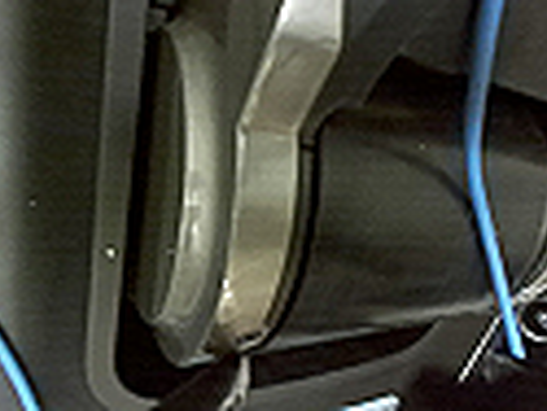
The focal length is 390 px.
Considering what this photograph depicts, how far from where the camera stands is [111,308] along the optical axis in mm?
147

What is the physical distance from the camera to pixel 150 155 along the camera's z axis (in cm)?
13.3

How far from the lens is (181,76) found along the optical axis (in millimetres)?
106

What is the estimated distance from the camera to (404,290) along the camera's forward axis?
0.412ft

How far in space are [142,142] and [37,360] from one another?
10.6 cm

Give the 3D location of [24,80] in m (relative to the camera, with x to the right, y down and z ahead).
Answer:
(-0.086, -0.043, 0.141)

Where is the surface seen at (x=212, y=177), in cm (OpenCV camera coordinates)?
(-1.5, -0.7, 9.7)

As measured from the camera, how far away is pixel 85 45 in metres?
0.131

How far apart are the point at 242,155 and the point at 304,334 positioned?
0.062 m

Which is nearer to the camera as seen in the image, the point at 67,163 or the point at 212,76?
the point at 212,76

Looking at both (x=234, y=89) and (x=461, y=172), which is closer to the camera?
(x=234, y=89)

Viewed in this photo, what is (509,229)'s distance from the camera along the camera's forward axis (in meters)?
0.140

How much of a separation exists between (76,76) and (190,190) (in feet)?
0.230

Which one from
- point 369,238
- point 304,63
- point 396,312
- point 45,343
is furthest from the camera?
point 45,343

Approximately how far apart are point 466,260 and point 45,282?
15.8cm

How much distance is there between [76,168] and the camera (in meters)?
0.143

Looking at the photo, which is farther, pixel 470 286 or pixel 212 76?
pixel 470 286

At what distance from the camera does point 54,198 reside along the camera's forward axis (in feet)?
0.487

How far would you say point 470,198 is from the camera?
0.126 metres

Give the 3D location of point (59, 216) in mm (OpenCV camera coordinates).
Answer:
(-79, 4, 149)

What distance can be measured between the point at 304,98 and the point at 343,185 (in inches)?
1.03

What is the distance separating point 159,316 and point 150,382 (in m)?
0.073

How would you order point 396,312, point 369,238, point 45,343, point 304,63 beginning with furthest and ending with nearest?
point 45,343, point 396,312, point 369,238, point 304,63
